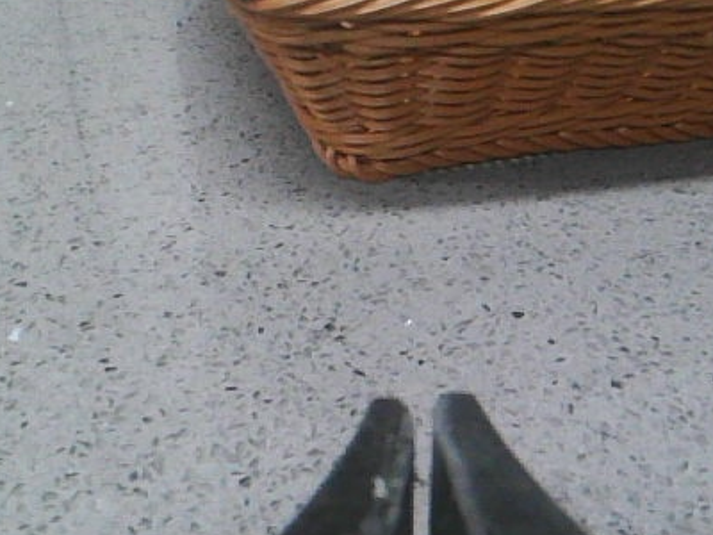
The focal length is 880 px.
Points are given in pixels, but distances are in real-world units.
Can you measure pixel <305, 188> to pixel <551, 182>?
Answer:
Roughly 7.3 centimeters.
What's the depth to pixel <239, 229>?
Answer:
Roughly 23.7 centimeters.
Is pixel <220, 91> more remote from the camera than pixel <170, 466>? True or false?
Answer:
True.
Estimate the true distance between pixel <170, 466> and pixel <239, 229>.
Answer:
Roughly 8.1 centimeters.
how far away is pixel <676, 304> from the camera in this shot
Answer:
Roughly 21.3 centimeters.
